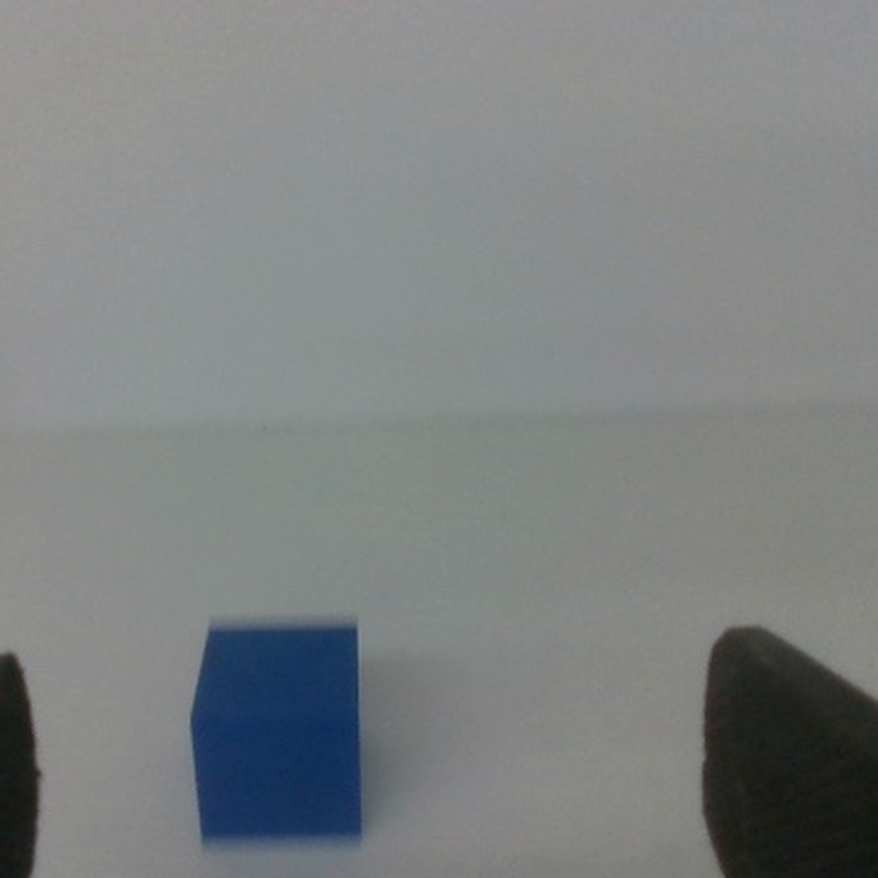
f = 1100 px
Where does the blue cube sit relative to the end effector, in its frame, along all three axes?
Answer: Left by 22 millimetres, down by 121 millimetres, forward by 168 millimetres
